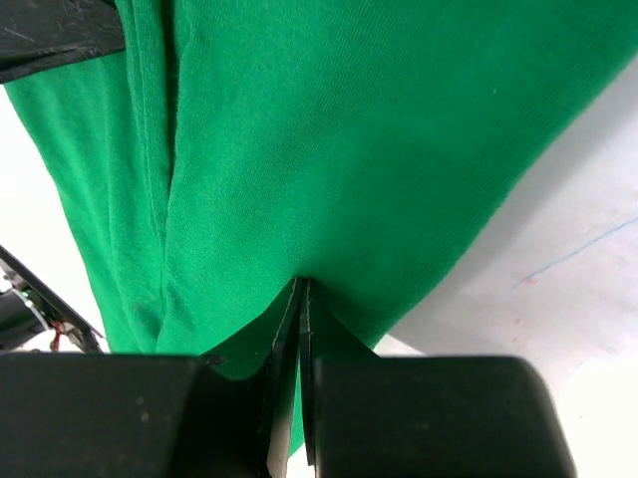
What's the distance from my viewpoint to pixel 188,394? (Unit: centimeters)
Roughly 3.2 centimeters.
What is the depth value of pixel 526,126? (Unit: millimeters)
It's roughly 79 millimeters from the lens.
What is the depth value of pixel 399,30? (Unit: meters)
I'd estimate 0.084 meters.
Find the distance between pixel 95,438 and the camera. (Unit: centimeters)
Close to 3.0 centimeters.
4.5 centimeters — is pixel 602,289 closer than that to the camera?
no
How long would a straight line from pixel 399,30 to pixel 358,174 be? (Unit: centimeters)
That's roughly 3.8 centimeters.
